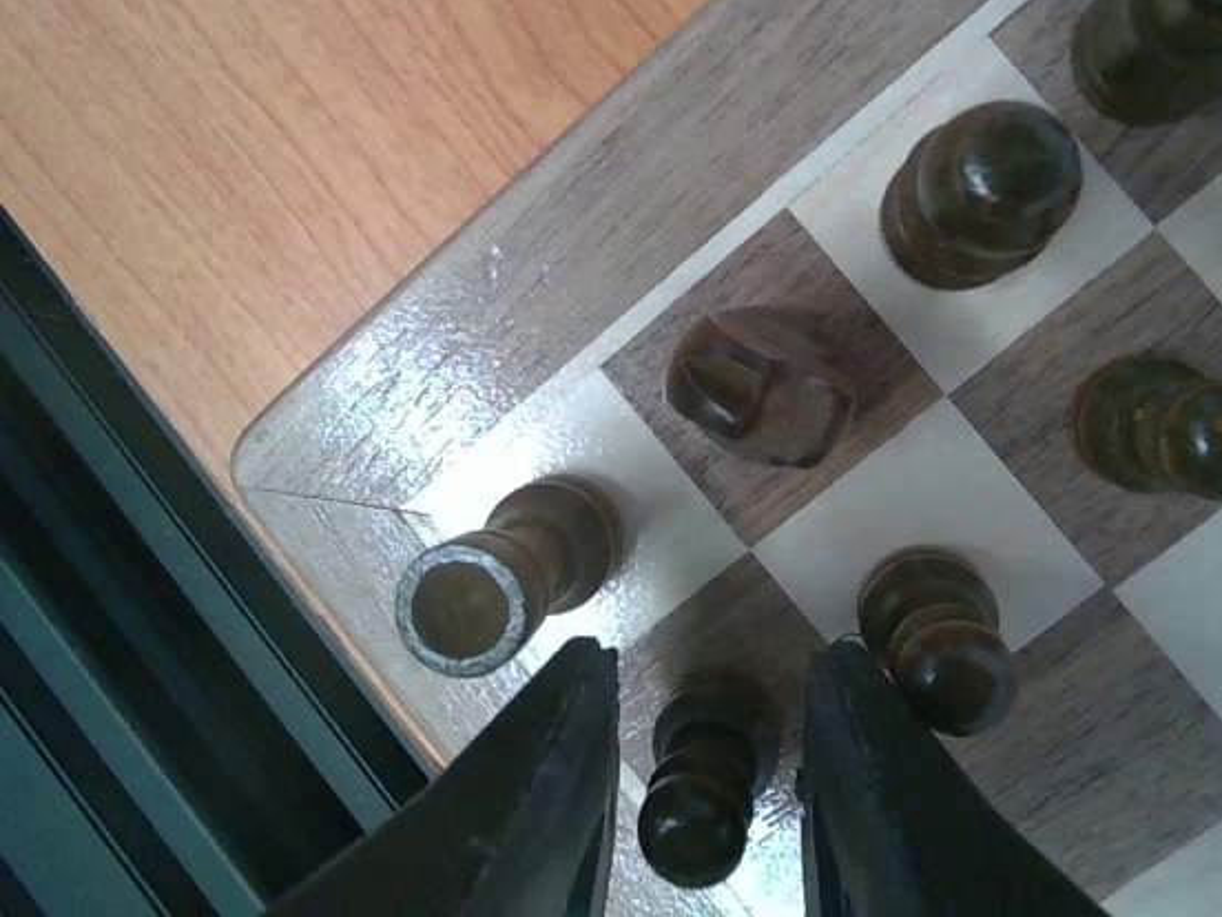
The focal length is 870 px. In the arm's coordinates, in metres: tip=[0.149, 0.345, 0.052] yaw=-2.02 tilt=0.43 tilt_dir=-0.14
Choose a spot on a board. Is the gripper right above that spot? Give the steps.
Board: at (1203, 749)
Where the gripper would land: (735, 648)
Error right in the image ≈ 0.055 m
Error up in the image ≈ -0.009 m
Image right, in the arm's axes = (cos(yaw), sin(yaw)) = (cos(-2.02), sin(-2.02)) = (-0.434, -0.901)
Image up, in the arm's axes = (-sin(yaw), cos(yaw)) = (0.901, -0.434)
Move = error right × image right + error up × image up = 0.055 × (-0.434, -0.901) + (-0.009) × (0.901, -0.434) = (-0.032, -0.046) m
New position = tip + move = (0.149, 0.345) + (-0.032, -0.046) = (0.117, 0.299) m
Distance to move = √((-0.032)² + (-0.046)²) = 0.056 m
Lined up (within 0.02 m)? 0.056 ≥ 0.02, so no
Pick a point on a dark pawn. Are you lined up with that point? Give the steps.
Dark pawn: at (926, 612)
Where the gripper would land: (735, 648)
Error right in the image ≈ 0.021 m
Error up in the image ≈ 0.011 m
Image right, in the arm's axes = (cos(yaw), sin(yaw)) = (cos(-2.02), sin(-2.02)) = (-0.434, -0.901)
Image up, in the arm's axes = (-sin(yaw), cos(yaw)) = (0.901, -0.434)
Move = error right × image right + error up × image up = 0.021 × (-0.434, -0.901) + 0.011 × (0.901, -0.434) = (0.001, -0.024) m
New position = tip + move = (0.149, 0.345) + (0.001, -0.024) = (0.150, 0.321) m
Distance to move = √(0.001² + (-0.024)²) = 0.024 m
Lined up (within 0.02 m)? 0.024 ≥ 0.02, so no
